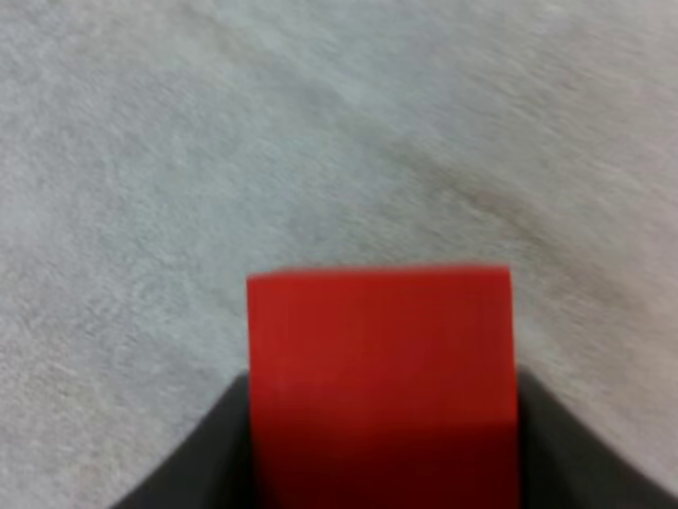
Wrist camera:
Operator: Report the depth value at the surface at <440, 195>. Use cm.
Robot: 32.6cm
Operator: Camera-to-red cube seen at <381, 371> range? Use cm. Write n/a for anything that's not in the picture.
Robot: 10.5cm
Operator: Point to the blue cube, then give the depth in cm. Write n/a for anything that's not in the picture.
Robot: n/a
